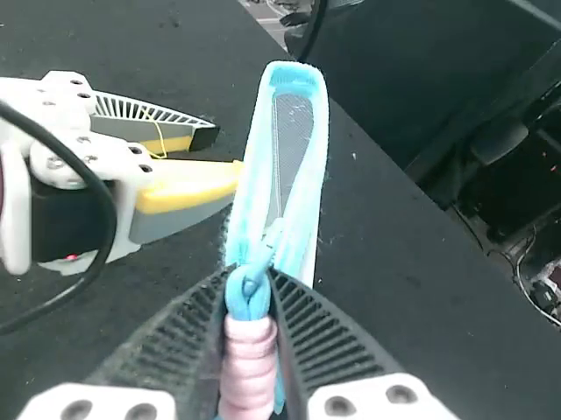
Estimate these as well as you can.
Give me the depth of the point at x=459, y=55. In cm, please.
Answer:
It's 61.8 centimetres away.
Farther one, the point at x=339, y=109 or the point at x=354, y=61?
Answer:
The point at x=354, y=61, by depth.
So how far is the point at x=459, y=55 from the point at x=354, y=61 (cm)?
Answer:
Best guess: 19.3 centimetres.
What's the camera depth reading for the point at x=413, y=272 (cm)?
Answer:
40.6 centimetres.
